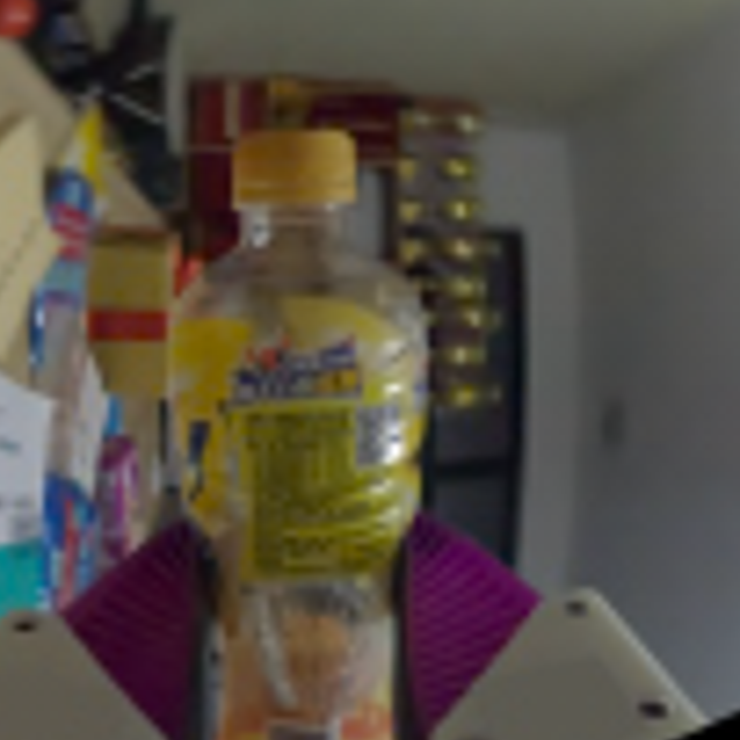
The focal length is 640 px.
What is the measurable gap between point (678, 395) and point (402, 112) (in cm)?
205.5

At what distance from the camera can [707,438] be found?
261.8 cm

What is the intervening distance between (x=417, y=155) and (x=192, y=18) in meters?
1.419

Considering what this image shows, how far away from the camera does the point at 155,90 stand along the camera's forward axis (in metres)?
2.563

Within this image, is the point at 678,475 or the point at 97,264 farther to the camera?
the point at 678,475

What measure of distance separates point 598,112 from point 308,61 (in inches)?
65.84

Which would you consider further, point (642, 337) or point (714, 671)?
point (642, 337)

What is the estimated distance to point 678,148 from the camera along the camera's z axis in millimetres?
2620

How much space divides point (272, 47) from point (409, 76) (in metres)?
0.746

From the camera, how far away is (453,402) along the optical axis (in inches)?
132.55

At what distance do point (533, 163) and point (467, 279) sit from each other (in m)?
0.960

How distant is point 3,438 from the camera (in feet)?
1.429

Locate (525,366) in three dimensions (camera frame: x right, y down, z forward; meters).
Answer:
(0.943, -0.002, 3.770)

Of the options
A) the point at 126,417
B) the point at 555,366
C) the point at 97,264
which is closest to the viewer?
the point at 97,264

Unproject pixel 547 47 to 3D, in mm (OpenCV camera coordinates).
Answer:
(864, -1447, 2588)

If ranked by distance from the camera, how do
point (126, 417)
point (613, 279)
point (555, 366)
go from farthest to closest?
point (555, 366) > point (613, 279) > point (126, 417)

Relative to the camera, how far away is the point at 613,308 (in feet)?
11.039

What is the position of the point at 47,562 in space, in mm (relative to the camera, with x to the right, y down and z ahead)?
(-293, 192, 523)

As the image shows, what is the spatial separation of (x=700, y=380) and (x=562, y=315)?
4.041ft

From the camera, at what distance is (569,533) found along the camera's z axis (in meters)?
3.931

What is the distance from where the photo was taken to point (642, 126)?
113.07 inches

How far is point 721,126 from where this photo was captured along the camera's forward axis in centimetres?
228.7

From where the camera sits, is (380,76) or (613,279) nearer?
(380,76)
